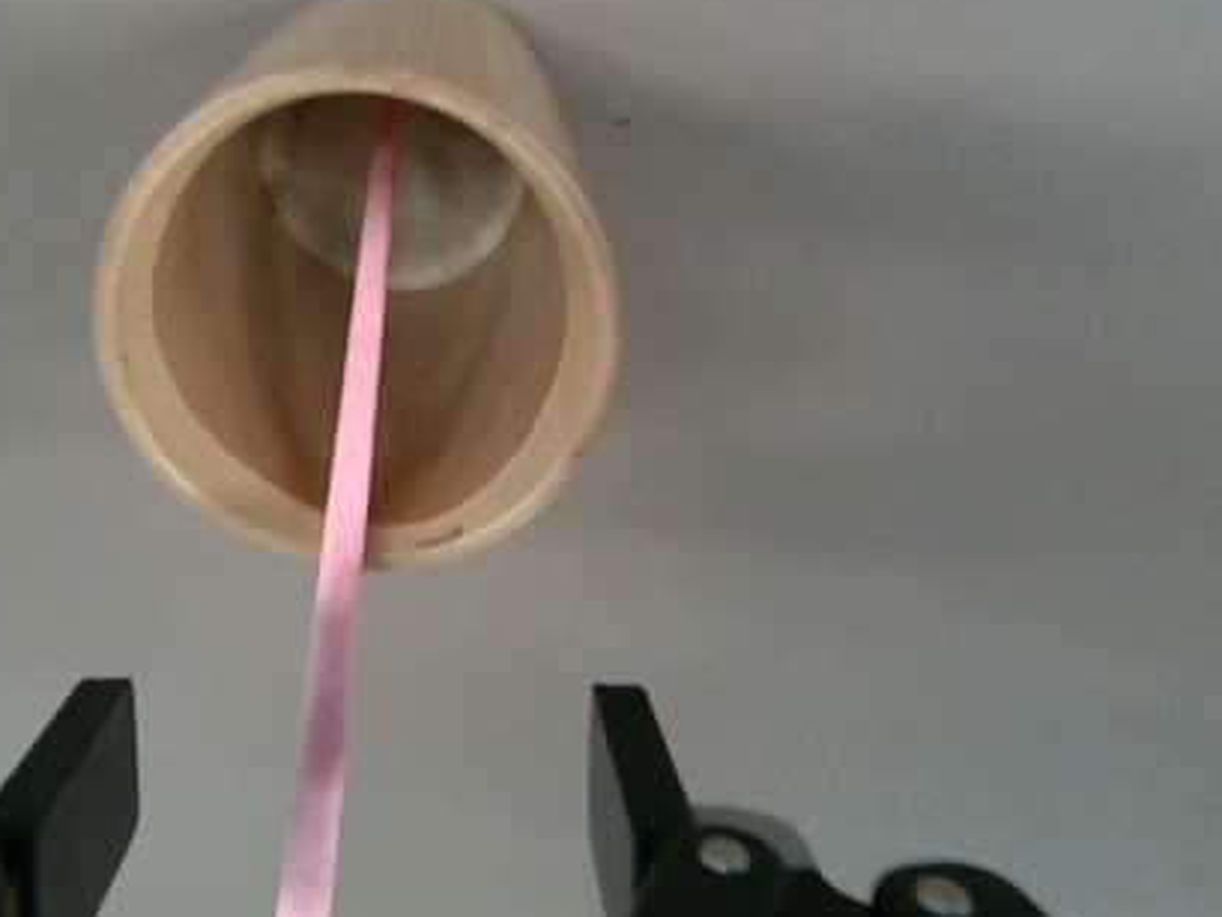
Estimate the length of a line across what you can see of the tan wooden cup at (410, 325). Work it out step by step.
True size ≈ 7.7 cm
Edges: (197, 111), (564, 479)
Size in pixels = √((564 - 197)² + (479 - 111)²) = 520 px
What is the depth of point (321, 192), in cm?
28.6
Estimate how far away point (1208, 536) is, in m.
0.330
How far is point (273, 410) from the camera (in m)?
0.216
